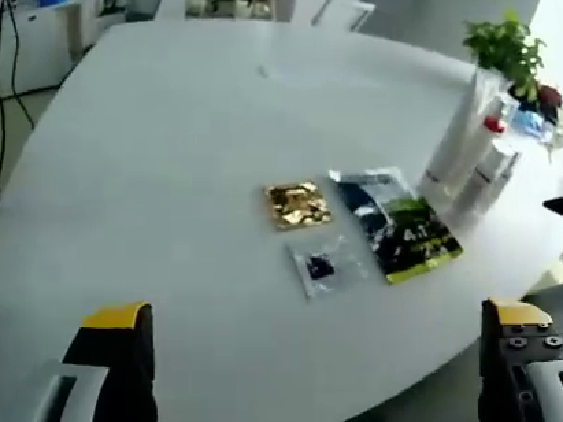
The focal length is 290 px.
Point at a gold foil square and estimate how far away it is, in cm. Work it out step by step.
Position in the image: (299, 204)
Endpoints: (270, 209), (324, 200)
Apparent span = sqrt((324 - 270)^2 + (209 - 200)^2) = 55 px
Physical span ≈ 6.2 cm
Depth = focal length * physical span / apparent span = 290 * 6.2 / 55 = 32.7 cm
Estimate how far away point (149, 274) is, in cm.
21.4
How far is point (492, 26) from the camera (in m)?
0.82
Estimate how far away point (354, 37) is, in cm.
111.0
